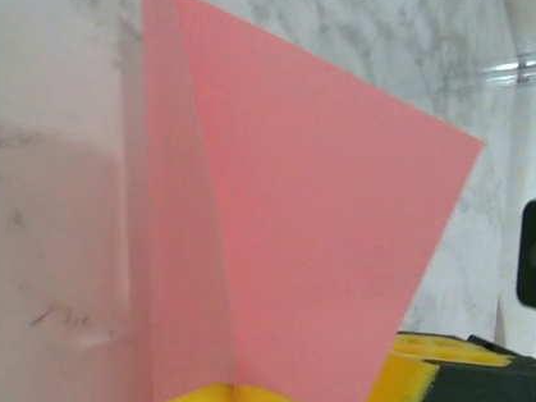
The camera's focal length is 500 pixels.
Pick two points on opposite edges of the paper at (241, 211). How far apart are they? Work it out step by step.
Real span: about 9.7 cm
Opposite edges: (157, 396), (313, 56)
Span in pixels = sqrt((313 - 157)^2 + (396 - 56)^2) = 374 px
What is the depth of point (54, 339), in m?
0.12
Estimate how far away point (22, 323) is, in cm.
10.9
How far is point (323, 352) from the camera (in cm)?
11.3
